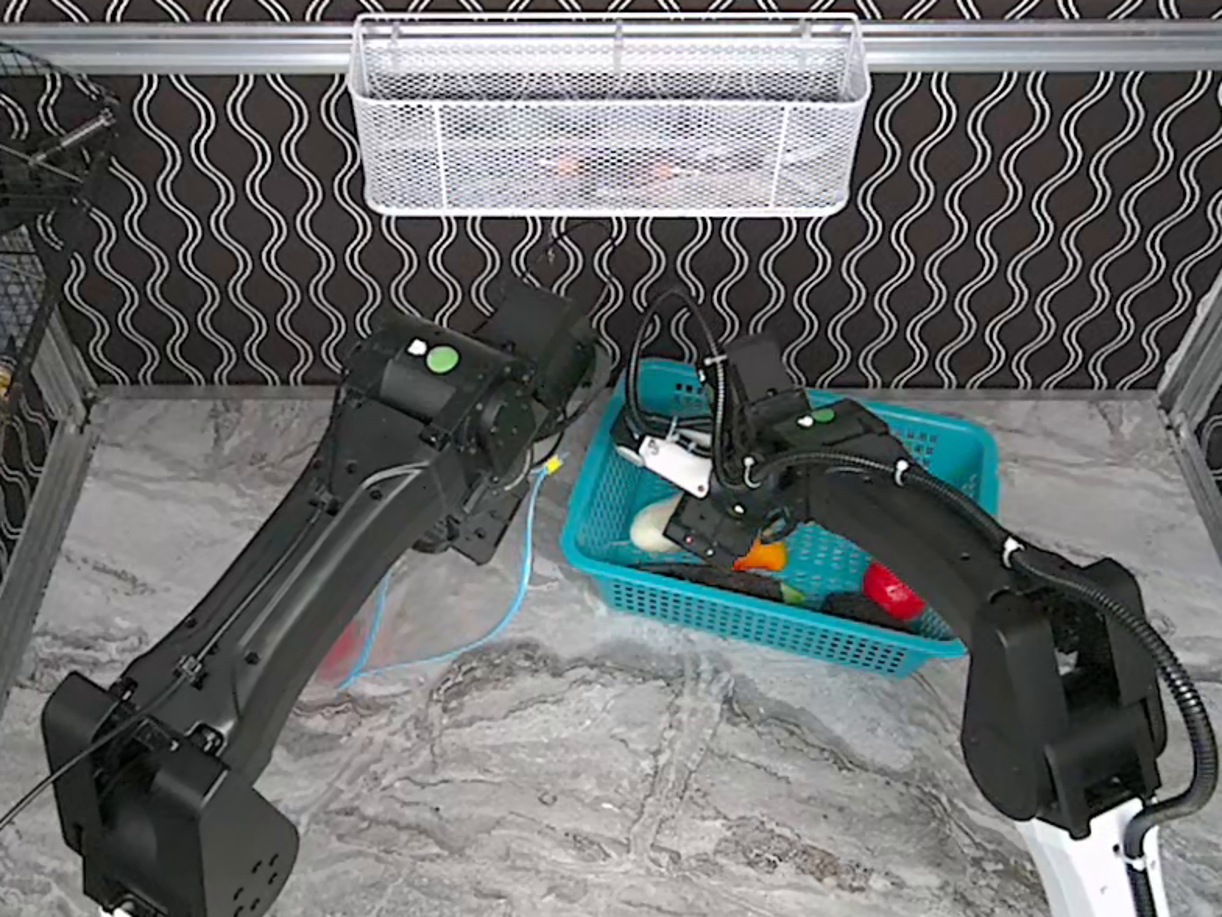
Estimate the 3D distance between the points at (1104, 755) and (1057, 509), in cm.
57.3
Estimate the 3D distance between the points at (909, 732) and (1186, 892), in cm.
23.4
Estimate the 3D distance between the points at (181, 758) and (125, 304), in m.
0.834
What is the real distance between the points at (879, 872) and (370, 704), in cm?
44.0
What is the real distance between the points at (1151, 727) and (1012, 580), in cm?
11.1
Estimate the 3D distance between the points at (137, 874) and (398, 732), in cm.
46.4
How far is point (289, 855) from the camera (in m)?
0.553
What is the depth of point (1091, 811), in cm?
62.7
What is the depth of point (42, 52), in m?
0.941
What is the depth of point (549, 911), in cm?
88.9
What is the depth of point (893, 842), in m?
0.928
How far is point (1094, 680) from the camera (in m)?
0.645
